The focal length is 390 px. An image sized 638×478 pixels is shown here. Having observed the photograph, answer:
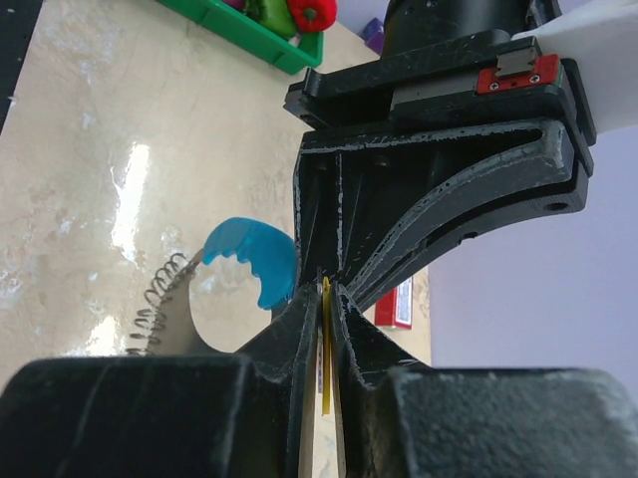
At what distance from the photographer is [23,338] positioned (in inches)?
14.79

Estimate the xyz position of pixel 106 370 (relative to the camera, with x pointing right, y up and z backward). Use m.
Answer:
(-0.019, -0.011, -0.034)

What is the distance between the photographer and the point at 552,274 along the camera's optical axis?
2.053ft

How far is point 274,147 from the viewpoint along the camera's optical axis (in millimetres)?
619

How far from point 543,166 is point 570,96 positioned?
0.019m

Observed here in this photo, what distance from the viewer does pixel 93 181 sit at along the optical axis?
44.3 cm

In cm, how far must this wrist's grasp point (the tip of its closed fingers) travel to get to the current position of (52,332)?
37.3

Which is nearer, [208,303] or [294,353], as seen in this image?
[294,353]

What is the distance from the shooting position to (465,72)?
0.368 feet

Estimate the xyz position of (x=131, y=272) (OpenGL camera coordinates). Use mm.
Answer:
(-226, -32, -449)

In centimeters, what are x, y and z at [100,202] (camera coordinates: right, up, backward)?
(-25.9, 4.8, -44.3)

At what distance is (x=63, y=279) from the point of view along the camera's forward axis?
1.332ft

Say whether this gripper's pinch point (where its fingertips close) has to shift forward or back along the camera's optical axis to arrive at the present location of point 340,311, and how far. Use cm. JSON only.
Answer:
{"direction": "back", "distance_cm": 3.3}

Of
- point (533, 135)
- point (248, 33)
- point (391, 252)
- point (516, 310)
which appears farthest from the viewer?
point (516, 310)

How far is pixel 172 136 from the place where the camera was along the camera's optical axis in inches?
20.27

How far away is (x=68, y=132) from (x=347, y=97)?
1.392 feet

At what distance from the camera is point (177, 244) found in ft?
1.609

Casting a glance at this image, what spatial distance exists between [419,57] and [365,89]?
0.068 ft

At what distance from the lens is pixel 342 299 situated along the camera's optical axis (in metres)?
0.128

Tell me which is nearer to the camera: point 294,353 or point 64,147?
point 294,353

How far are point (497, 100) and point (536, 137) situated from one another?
15 millimetres

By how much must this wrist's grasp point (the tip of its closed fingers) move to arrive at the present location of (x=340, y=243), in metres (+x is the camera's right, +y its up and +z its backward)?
(0.007, 0.018, -0.005)

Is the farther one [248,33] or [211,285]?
[248,33]

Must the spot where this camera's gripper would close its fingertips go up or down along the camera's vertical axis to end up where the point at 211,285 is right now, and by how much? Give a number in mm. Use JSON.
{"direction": "down", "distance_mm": 34}

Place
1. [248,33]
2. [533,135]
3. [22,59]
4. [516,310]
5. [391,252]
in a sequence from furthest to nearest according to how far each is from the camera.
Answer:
[516,310] > [248,33] > [22,59] > [391,252] > [533,135]

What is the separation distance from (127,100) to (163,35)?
0.122m

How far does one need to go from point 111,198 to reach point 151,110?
133 millimetres
